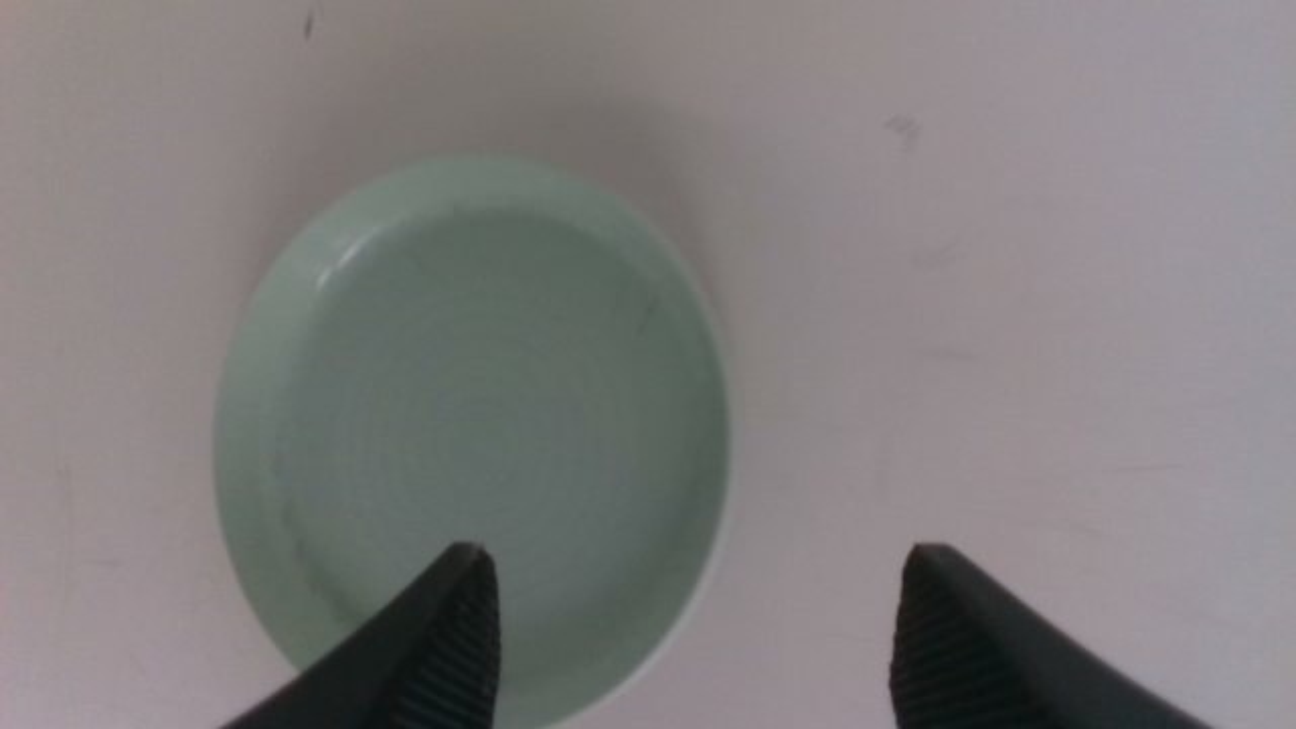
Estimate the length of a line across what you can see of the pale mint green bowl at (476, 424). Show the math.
Actual size ≈ 17.7 cm
Edges: (229, 358), (721, 508)
Size in the image = √((721 - 229)² + (508 - 358)²) = 514 px
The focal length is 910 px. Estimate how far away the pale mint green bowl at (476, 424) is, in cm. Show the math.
Distance = focal length · actual size / size in the image = 910 · 17.7 / 514 = 31.3 cm
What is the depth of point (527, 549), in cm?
31.2
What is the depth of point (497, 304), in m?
0.319
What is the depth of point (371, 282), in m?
0.334
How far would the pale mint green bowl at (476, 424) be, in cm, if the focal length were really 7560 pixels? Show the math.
Distance = focal length · actual size / size in the image = 7560 · 17.7 / 514 = 260.3 cm
